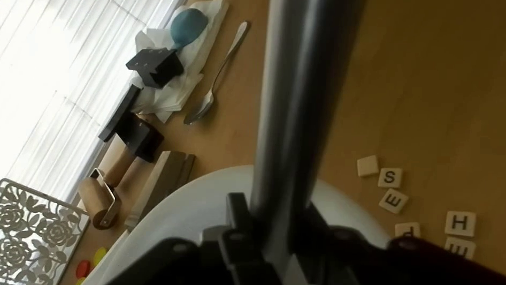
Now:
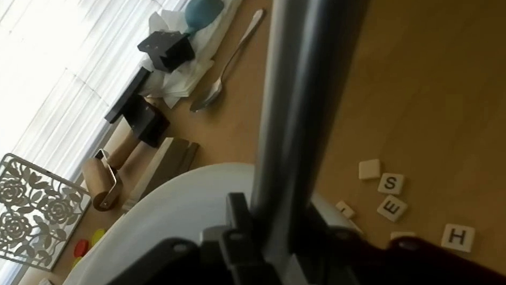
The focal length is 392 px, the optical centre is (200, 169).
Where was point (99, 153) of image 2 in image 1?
[94, 172]
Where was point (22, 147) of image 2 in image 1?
[15, 172]
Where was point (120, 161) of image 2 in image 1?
[117, 178]
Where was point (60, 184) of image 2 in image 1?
[57, 206]
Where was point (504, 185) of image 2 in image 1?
[498, 170]
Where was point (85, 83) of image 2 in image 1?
[76, 105]
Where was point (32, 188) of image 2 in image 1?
[30, 212]
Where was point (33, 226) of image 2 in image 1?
[33, 250]
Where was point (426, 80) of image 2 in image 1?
[413, 77]
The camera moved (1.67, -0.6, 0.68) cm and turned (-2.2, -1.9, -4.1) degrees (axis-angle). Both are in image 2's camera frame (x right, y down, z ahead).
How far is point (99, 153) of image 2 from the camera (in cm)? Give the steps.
Same point in image 1: (94, 172)
Lens distortion: small
Corrected for the turn = (94, 172) rotated by (2.2, 1.9, 4.1) degrees = (108, 150)
Shift in x = 108 - 99 = 9 px, too small to triangulate
Depth by eye ≈ 74.2 cm
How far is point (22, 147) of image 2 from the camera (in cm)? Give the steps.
Same point in image 1: (15, 172)
Lens distortion: small
Corrected for the turn = (15, 172) rotated by (2.2, 1.9, 4.1) degrees = (31, 144)
Shift in x = 31 - 22 = 9 px, too small to triangulate
Depth by eye ≈ 75.2 cm
